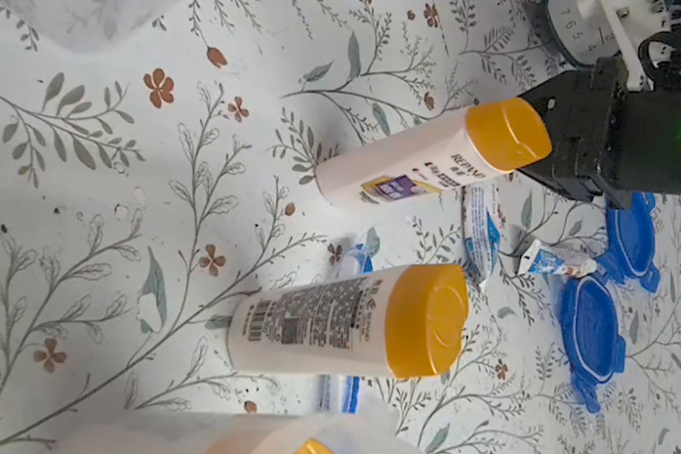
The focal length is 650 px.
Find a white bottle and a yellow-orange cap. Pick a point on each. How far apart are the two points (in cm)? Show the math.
White bottle: at (481, 142), depth: about 28.4 cm
Yellow-orange cap: at (429, 300), depth: about 23.0 cm
Offset across the image: about 6.9 cm
Depth offset = 28.4 - 23.0 = 5.4 cm
Straight-line distance = sqrt(offset across the image^2 + depth offset^2) = sqrt(6.9^2 + 5.4^2) = 8.8 cm
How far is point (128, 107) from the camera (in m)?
0.285
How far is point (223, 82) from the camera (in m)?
0.319
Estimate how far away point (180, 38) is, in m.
0.306
